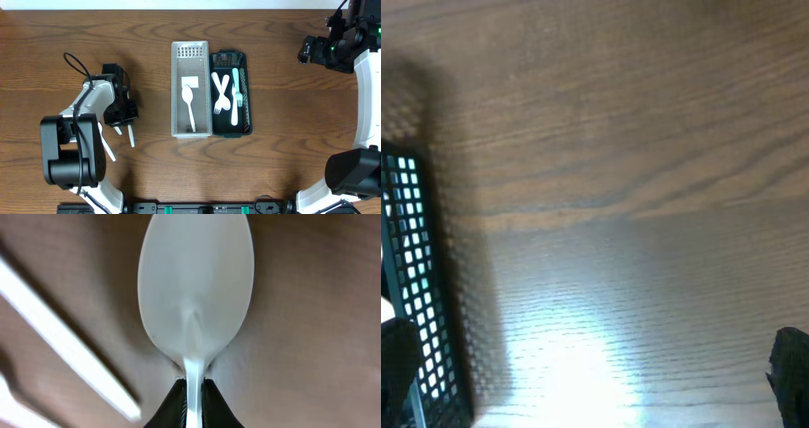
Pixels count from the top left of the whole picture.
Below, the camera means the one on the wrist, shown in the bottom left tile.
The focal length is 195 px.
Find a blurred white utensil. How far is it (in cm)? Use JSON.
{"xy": [65, 342], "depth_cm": 9.1}
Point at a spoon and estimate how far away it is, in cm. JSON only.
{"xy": [193, 291], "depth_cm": 7.4}
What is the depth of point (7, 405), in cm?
11.7
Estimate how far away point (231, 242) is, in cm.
6.5
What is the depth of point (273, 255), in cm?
7.3
